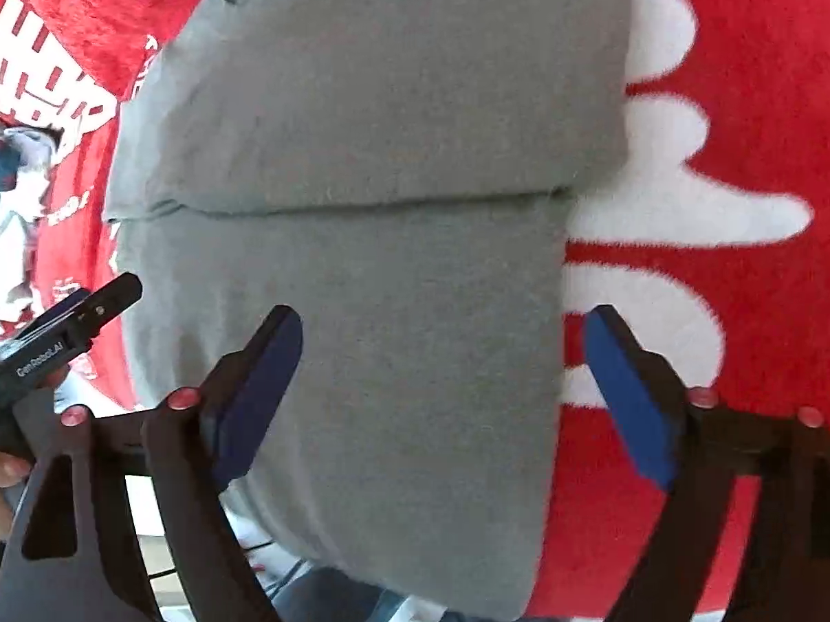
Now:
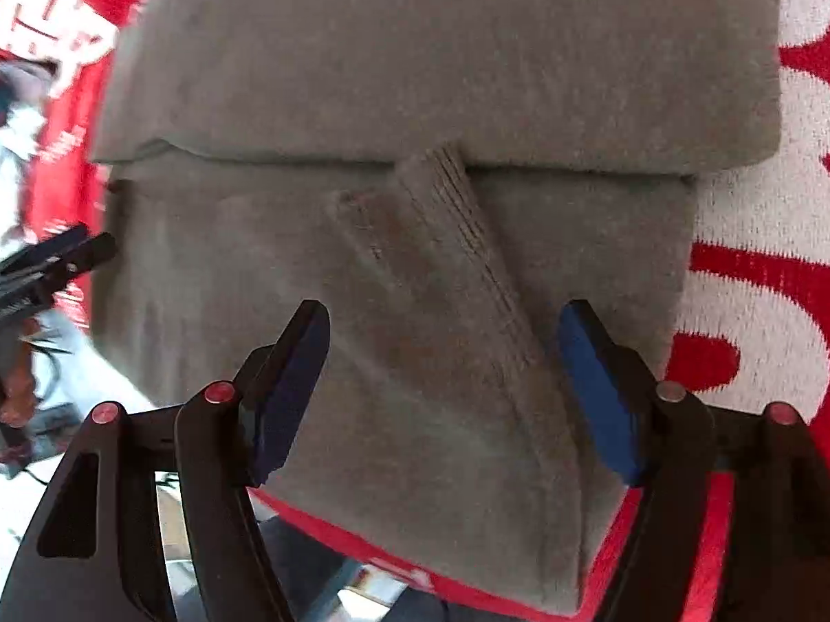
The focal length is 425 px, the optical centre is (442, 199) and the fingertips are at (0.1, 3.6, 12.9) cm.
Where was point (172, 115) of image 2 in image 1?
[180, 179]
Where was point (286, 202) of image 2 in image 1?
[272, 246]
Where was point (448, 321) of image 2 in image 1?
[397, 333]
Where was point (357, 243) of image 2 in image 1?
[323, 274]
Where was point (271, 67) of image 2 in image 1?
[257, 133]
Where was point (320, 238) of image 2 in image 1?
[296, 274]
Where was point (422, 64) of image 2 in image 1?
[364, 123]
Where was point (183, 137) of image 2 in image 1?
[191, 197]
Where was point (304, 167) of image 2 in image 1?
[283, 216]
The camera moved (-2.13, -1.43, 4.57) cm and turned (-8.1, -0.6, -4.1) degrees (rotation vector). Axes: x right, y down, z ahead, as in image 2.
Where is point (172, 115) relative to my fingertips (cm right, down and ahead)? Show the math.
In image 1: (180, 179)
Lens distortion: too large to triangulate
Depth: about 20.6 cm
Right of the camera: about -15.6 cm
Down from the camera: about -4.8 cm
From the fingertips = (right, down, depth) - fingertips = (-15.6, -4.8, 20.6) - (0.1, 3.6, 12.9) = (-15.7, -8.4, 7.7) cm
Between the fingers? no
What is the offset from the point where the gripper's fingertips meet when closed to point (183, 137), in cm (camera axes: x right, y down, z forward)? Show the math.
In image 1: (191, 197)
Lens distortion: too large to triangulate
Depth: about 19.7 cm
Right of the camera: about -14.0 cm
Down from the camera: about -3.3 cm
From the fingertips = (right, down, depth) - fingertips = (-14.0, -3.3, 19.7) - (0.1, 3.6, 12.9) = (-14.1, -6.9, 6.8) cm
Between the fingers? no
